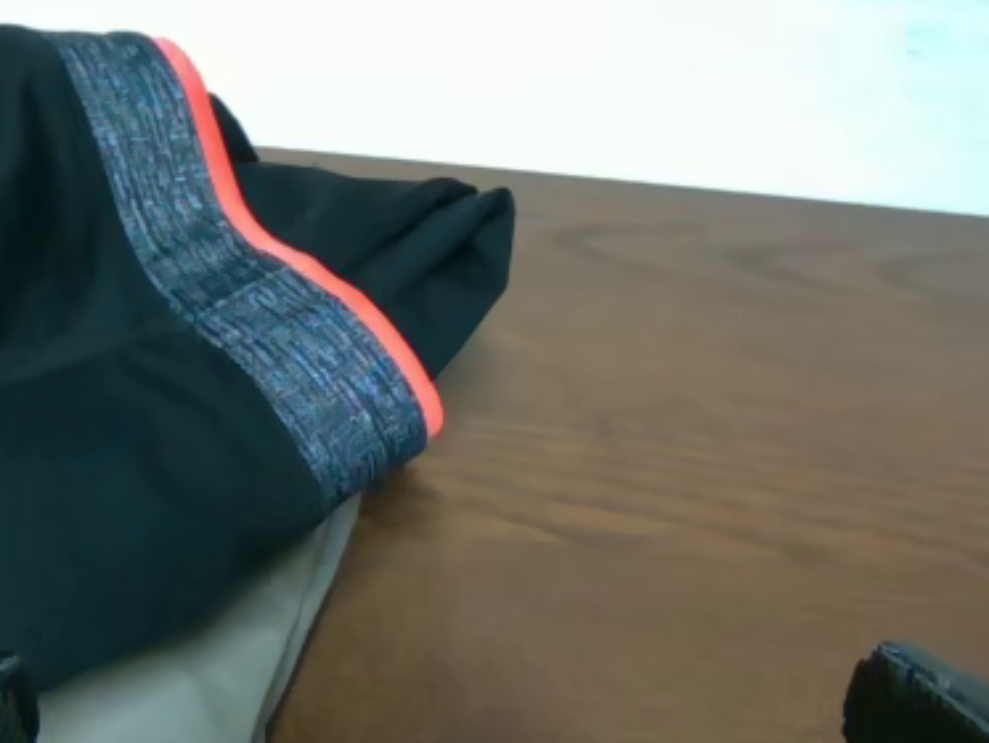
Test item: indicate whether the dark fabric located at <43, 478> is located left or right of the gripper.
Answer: left
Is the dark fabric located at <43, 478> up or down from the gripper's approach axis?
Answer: down
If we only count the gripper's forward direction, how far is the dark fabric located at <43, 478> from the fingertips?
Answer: 9.2 cm
